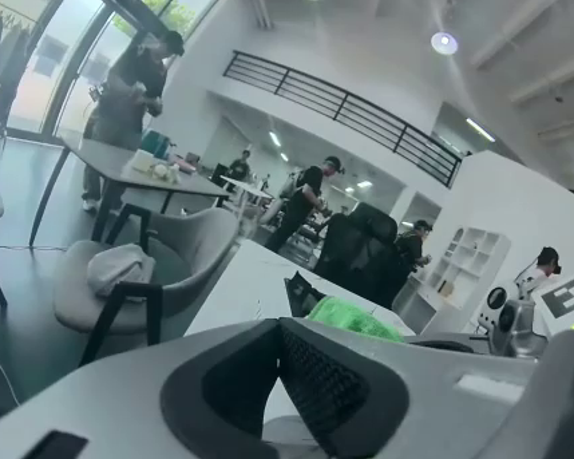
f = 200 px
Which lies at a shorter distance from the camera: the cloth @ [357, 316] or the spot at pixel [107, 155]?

The cloth @ [357, 316].

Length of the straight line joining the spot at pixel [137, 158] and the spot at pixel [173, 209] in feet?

Around 7.0ft.

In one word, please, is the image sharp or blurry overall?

Blurry

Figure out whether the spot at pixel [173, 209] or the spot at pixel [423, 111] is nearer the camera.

The spot at pixel [173, 209].

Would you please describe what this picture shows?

A tilted wide-angle view shows several people standing at work in a bright, white-walled indoor space with tables, chairs and an upper level with a railing.

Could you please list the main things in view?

People, tables, chairs, shelves, a railing, cloths

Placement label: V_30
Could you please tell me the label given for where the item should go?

The label given for the placement is V_30.

